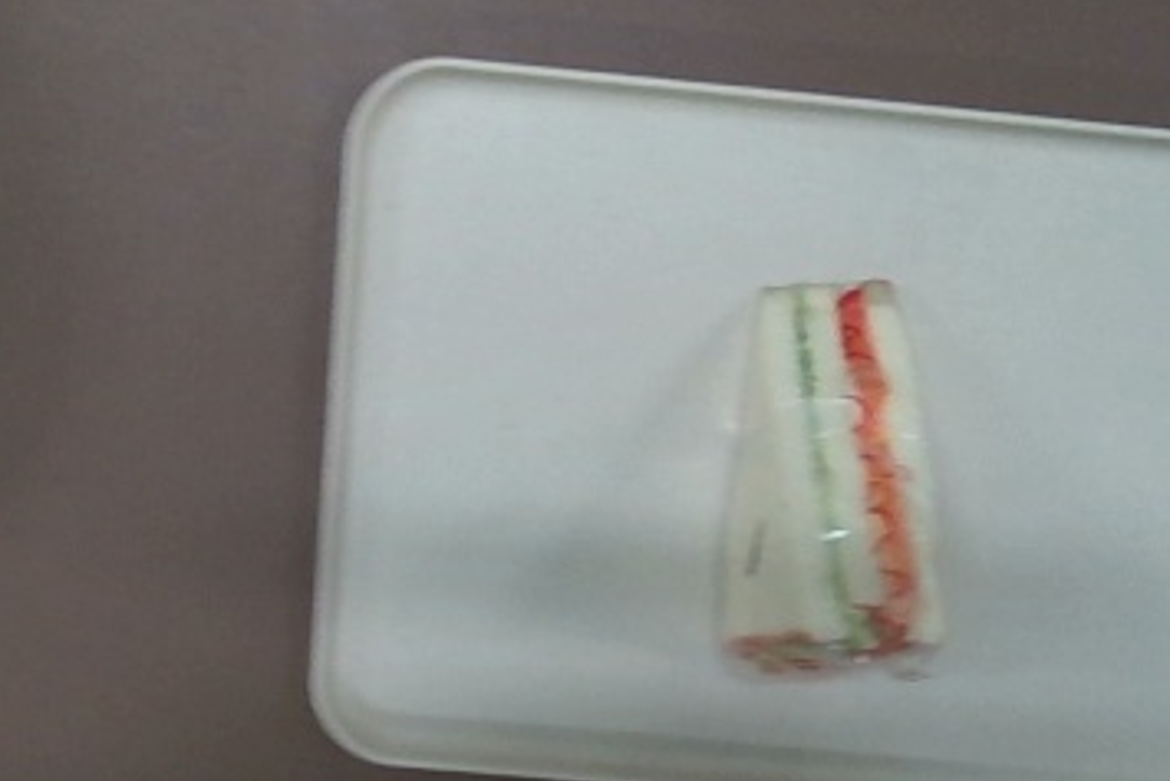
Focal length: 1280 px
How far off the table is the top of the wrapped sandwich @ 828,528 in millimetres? 50
